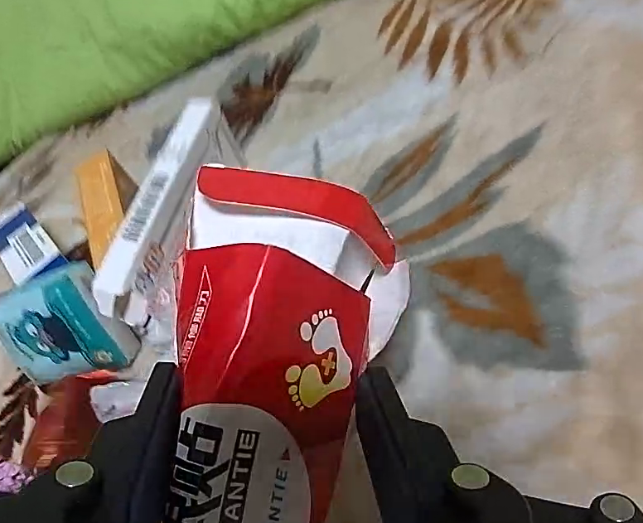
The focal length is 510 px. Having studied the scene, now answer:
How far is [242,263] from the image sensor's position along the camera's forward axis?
100mm

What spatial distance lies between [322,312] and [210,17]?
352 millimetres

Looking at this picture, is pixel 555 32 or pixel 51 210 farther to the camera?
pixel 51 210

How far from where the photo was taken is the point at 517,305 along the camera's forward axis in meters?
0.163

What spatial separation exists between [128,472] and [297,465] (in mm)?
38

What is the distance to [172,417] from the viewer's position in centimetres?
9.2

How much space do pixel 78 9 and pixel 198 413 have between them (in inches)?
17.94

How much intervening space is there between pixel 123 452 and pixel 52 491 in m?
0.016

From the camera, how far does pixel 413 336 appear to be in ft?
0.580

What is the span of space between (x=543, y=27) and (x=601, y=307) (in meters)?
0.150

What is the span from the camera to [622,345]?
0.444 ft

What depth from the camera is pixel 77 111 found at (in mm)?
431

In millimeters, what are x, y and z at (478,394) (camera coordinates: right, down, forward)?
(50, 42, 152)

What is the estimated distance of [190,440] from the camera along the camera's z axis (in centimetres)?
9.1

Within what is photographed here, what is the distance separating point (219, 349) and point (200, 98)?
320mm

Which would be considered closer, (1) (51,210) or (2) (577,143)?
(2) (577,143)

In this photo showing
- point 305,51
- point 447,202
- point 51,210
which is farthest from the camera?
point 51,210

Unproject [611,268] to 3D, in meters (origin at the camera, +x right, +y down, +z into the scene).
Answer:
(0.097, 0.003, 0.151)

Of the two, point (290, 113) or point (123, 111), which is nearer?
point (290, 113)

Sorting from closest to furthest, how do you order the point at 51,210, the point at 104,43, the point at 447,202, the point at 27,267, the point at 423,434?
the point at 423,434 → the point at 447,202 → the point at 27,267 → the point at 51,210 → the point at 104,43

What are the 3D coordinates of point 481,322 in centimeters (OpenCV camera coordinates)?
(5.5, 2.1, 16.7)

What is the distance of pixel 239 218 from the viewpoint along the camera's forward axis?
0.388 ft

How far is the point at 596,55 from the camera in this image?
19.0cm
